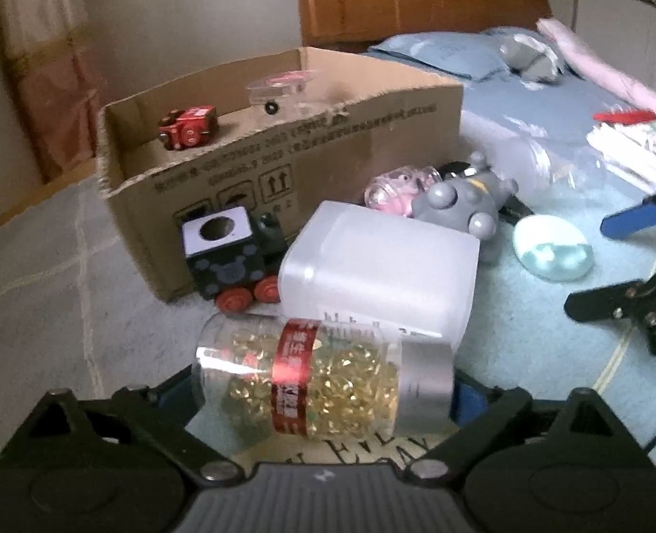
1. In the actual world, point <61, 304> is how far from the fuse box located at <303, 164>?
I don't see the fuse box anywhere in the frame.
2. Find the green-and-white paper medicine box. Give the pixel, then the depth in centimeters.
No green-and-white paper medicine box in view, so I can't say.
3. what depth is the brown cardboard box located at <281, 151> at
Looks like 17.9 cm.
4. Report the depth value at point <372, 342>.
About 12.3 cm from the camera.
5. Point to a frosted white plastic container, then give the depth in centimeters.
<381, 266>, 15.1 cm
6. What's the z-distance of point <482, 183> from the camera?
It's 20.3 cm away.
